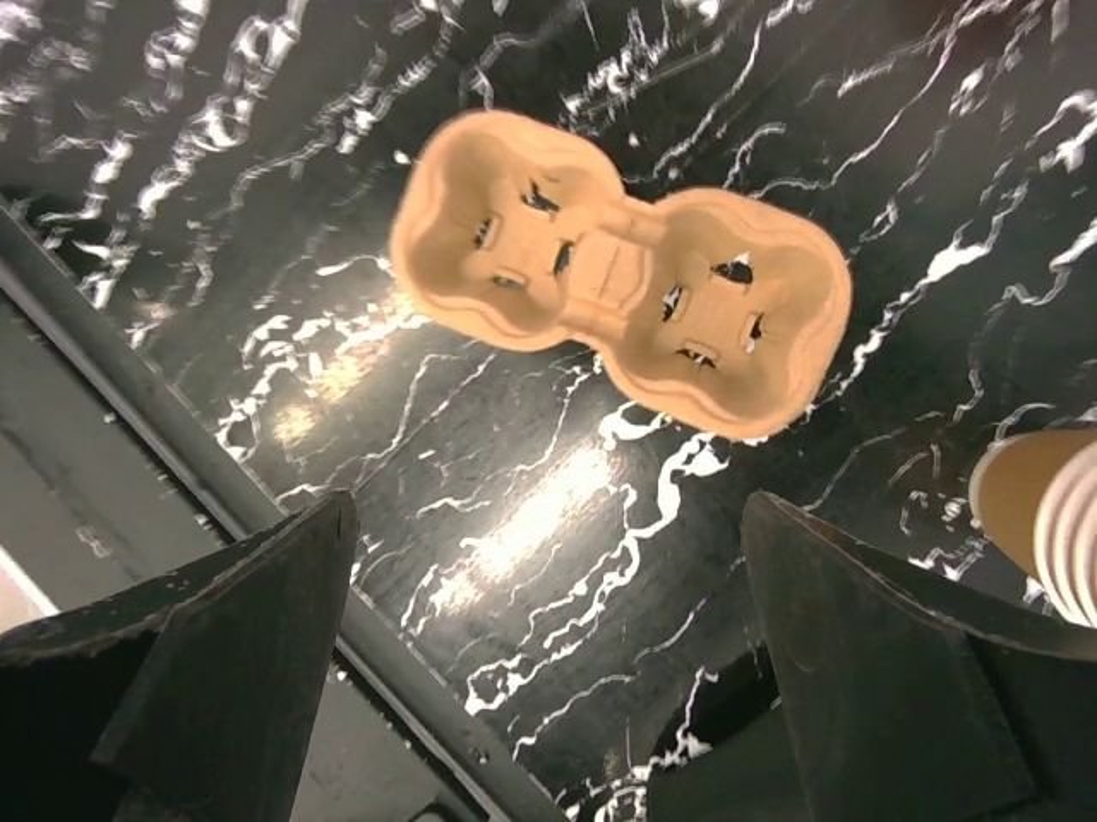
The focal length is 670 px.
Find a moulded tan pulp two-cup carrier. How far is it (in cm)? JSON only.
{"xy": [710, 295], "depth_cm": 34.6}
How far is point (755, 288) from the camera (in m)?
0.34
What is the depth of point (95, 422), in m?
0.41
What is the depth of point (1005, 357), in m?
0.33
